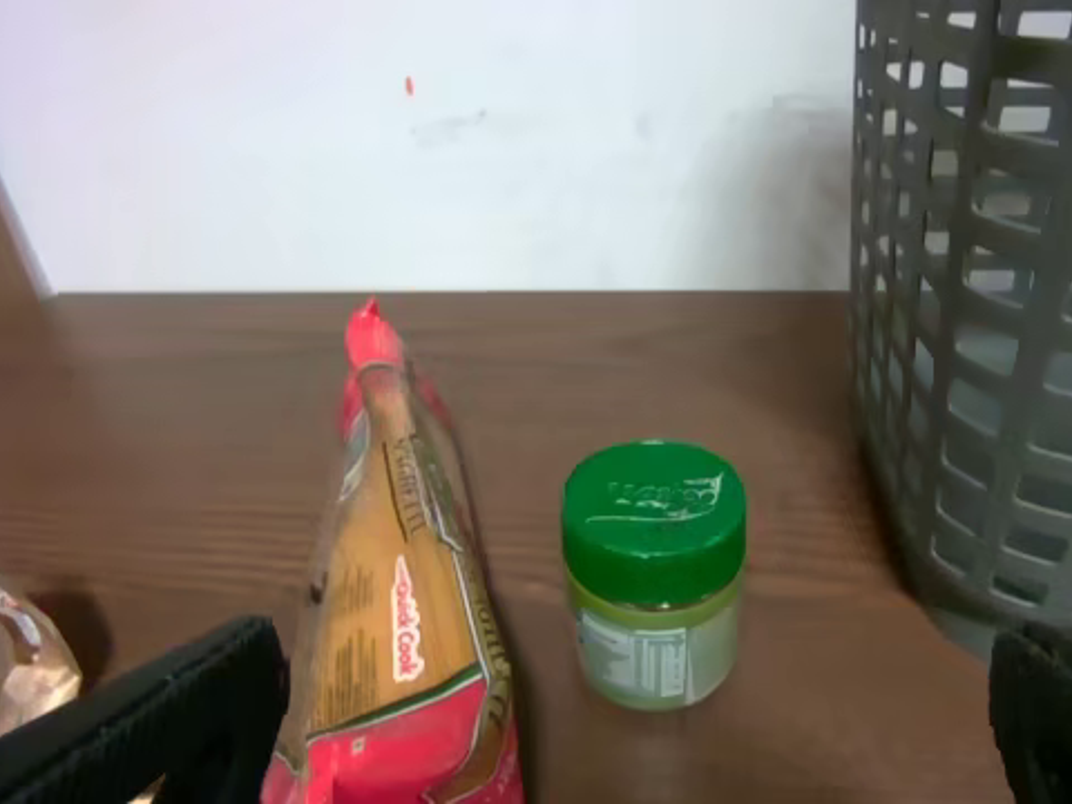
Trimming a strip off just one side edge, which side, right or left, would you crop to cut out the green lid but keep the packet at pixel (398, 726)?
right
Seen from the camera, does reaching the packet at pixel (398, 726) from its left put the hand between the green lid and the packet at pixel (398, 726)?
no
